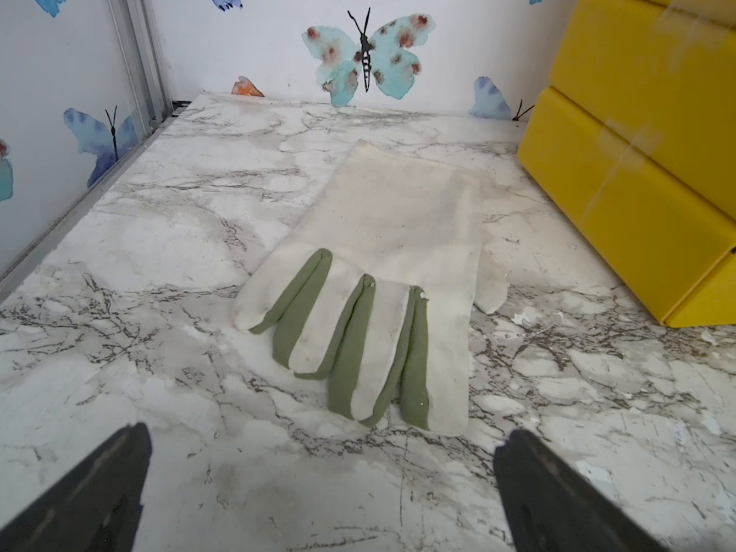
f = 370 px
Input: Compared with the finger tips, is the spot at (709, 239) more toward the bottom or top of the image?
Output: The spot at (709, 239) is closer to the top edge than the finger tips.
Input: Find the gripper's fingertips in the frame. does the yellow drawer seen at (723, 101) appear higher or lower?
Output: The yellow drawer seen at (723, 101) is higher in the frame.
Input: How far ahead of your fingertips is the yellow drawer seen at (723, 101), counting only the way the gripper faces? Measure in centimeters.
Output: Looks like 14.6 cm.
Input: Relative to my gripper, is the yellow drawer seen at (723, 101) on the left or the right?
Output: Right, that's it.
